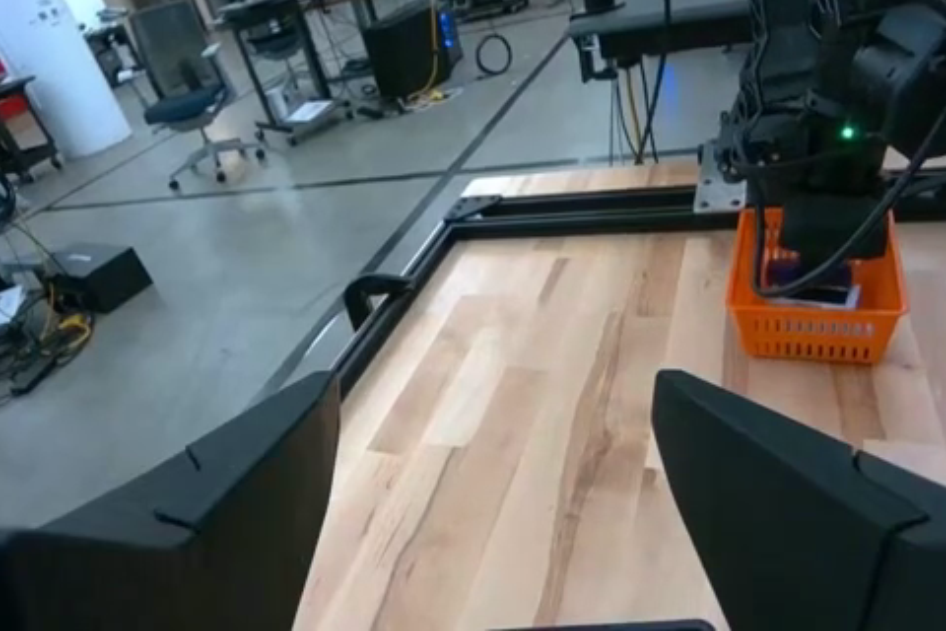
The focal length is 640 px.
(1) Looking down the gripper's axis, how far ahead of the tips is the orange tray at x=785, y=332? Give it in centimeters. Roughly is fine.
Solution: Roughly 33 cm
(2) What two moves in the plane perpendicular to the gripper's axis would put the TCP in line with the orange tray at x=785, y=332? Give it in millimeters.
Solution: 239 mm right, 137 mm down
